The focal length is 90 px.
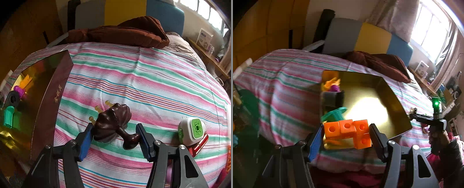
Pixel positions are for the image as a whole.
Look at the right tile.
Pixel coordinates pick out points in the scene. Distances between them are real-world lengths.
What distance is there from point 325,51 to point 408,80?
96.6cm

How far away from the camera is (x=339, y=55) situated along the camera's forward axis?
98.4 centimetres

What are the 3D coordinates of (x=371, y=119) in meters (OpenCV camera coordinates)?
(0.083, 0.063, 0.285)

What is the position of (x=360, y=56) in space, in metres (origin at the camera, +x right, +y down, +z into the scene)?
(0.089, -0.292, 0.527)

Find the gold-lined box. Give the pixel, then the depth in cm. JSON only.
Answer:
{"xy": [389, 98], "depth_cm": 34.9}

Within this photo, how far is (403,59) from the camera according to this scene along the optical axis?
2.946ft

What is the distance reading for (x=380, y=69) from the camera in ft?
1.754

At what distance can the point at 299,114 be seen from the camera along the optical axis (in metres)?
0.234

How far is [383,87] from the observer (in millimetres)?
383

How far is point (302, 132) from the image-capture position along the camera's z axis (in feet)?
0.663

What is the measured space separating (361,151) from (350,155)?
0.033 m

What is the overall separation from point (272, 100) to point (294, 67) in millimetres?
232

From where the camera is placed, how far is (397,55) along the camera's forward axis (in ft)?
2.895

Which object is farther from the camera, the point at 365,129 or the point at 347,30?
the point at 347,30

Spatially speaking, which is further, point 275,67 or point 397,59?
point 397,59

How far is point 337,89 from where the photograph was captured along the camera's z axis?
0.888 ft

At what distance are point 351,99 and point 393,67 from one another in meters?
0.467
